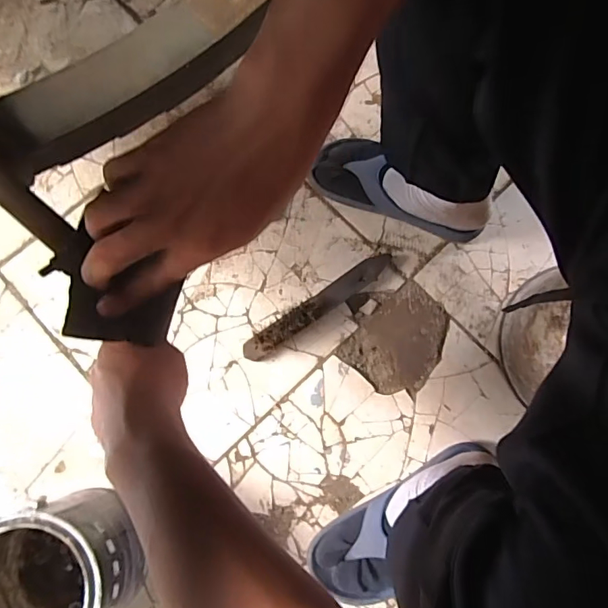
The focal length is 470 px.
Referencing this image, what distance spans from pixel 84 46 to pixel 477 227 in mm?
653

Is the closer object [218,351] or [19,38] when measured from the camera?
[218,351]

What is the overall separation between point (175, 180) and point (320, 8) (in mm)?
111

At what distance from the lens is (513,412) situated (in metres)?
0.604

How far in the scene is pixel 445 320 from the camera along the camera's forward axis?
2.088 feet

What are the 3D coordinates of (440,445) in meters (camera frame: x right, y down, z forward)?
(0.174, 0.180, 0.597)

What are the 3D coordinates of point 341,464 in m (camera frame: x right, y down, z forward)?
(0.048, 0.205, 0.602)

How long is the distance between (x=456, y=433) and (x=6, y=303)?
2.042ft

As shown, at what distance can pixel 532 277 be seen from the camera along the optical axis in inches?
24.83

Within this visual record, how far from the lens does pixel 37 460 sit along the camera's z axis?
605 mm

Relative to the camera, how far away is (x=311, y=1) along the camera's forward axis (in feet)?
0.731

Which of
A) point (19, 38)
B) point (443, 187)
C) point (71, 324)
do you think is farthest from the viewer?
point (19, 38)

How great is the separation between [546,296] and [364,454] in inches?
11.85

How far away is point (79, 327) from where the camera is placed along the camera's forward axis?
297mm

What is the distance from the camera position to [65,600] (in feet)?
1.788

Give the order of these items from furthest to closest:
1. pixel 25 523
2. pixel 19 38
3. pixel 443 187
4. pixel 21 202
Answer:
pixel 19 38 > pixel 443 187 > pixel 25 523 > pixel 21 202

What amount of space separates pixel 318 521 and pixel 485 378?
0.283 m

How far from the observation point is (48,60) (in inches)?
28.89

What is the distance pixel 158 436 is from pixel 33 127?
0.912 feet

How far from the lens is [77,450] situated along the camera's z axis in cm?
61.0

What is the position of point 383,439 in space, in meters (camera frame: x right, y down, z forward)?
(0.103, 0.175, 0.606)

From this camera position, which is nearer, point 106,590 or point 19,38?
point 106,590

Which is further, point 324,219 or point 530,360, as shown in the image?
point 324,219
